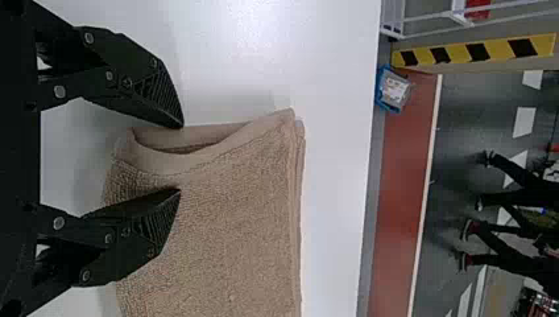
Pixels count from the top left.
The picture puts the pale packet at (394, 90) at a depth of 1.78 m.
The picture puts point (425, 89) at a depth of 2.37 m.
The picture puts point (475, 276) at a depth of 4.93 m.
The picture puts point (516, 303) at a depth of 8.93 m.
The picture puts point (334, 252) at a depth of 0.36 m.
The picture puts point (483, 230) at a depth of 4.31 m.
